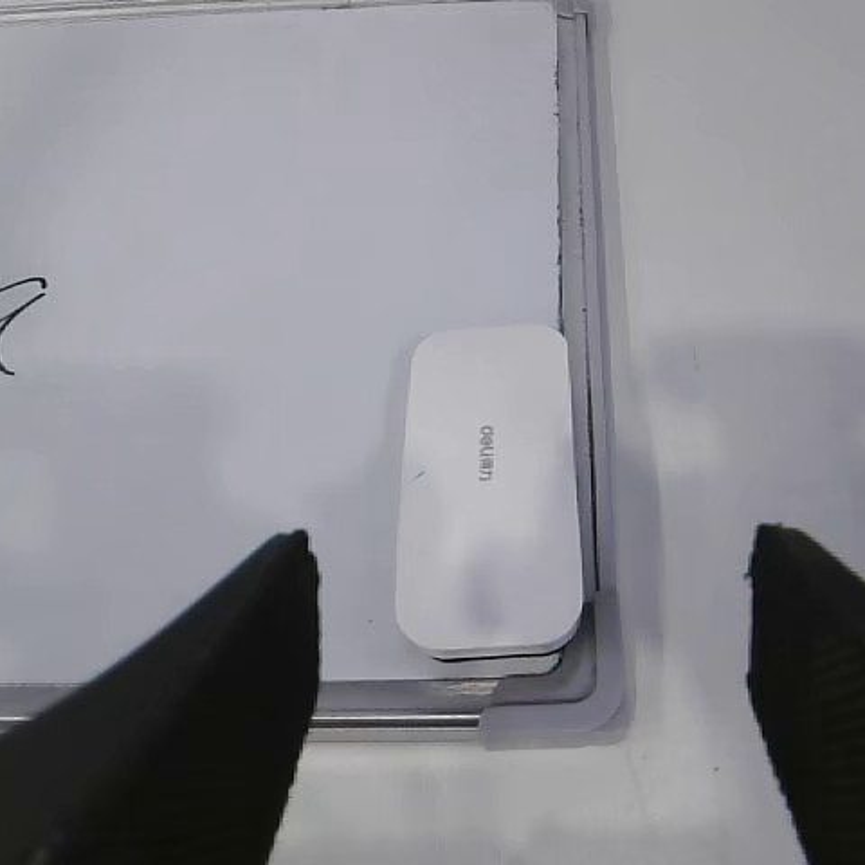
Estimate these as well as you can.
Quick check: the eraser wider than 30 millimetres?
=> Yes
